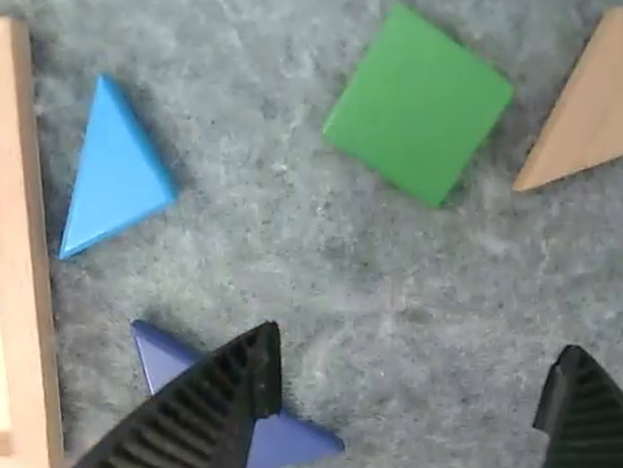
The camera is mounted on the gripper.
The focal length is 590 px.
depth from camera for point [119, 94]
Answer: 152 millimetres
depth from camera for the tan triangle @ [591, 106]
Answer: 151 millimetres
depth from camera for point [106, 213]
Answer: 155 millimetres
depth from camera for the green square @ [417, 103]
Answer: 149 millimetres
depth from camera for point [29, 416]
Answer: 162 millimetres
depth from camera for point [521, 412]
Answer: 174 millimetres
